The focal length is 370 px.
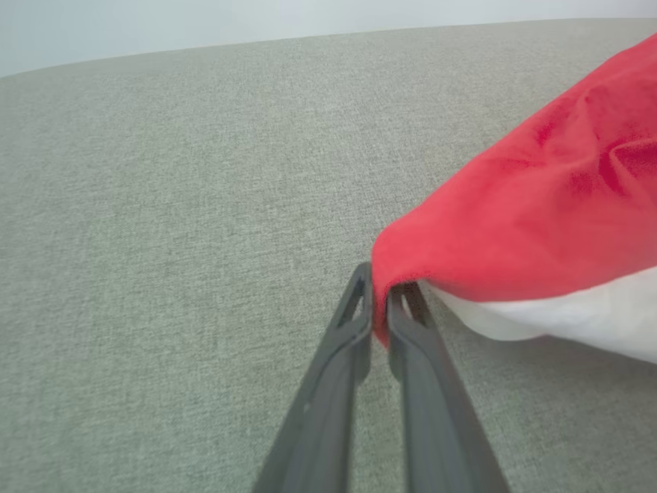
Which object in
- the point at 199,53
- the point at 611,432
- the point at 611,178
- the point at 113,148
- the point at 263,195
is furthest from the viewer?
the point at 199,53

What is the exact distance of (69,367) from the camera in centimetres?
15.1

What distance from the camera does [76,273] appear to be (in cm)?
17.9

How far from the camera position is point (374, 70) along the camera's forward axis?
291 millimetres

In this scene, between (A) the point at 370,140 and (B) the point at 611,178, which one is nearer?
(B) the point at 611,178

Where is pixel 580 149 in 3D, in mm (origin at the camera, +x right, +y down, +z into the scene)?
(115, -45, 153)

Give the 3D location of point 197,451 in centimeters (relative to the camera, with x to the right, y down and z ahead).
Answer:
(-4.6, 7.3, 13.0)

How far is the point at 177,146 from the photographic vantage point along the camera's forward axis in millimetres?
235

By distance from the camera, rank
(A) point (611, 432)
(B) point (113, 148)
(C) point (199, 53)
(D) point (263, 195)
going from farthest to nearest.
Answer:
(C) point (199, 53), (B) point (113, 148), (D) point (263, 195), (A) point (611, 432)

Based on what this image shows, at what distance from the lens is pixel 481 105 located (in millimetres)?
242

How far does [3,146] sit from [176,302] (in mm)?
204

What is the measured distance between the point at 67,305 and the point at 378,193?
0.154 metres

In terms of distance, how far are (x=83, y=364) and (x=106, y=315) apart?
21mm

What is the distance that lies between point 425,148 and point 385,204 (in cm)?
5.3

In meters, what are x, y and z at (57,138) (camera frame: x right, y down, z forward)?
(-0.179, -0.072, 0.260)

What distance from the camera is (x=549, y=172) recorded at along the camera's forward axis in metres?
0.140

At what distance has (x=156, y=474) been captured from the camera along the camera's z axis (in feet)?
0.416

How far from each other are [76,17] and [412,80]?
18.54 inches

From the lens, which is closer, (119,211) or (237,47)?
(119,211)

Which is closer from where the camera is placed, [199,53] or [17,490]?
[17,490]

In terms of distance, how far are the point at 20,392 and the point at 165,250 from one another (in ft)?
0.255

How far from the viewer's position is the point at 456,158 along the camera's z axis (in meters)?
0.207

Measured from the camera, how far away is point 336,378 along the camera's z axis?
0.232ft
